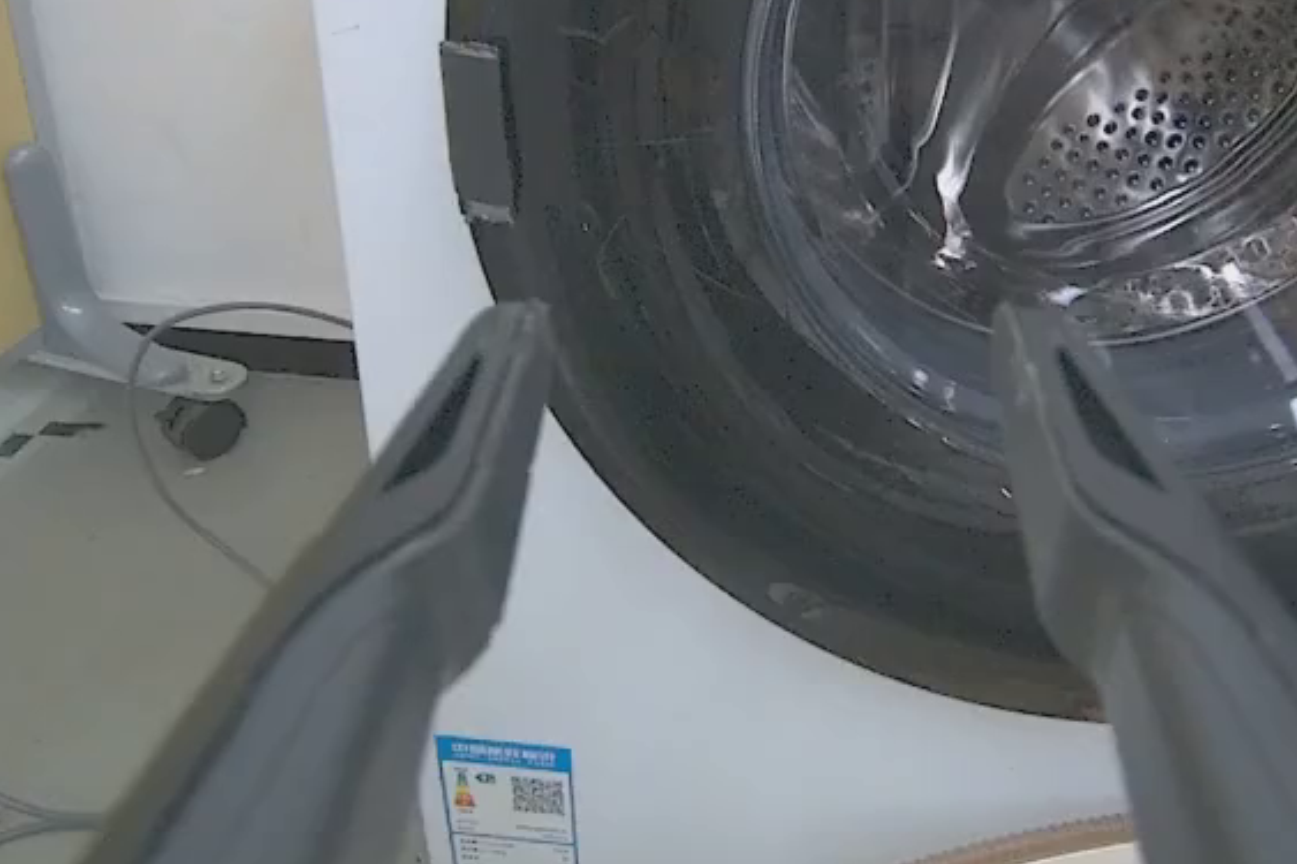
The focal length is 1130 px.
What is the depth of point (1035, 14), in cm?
42.8
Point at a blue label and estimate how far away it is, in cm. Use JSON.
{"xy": [498, 777], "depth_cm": 56.3}
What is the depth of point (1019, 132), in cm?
45.2
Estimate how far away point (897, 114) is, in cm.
44.4
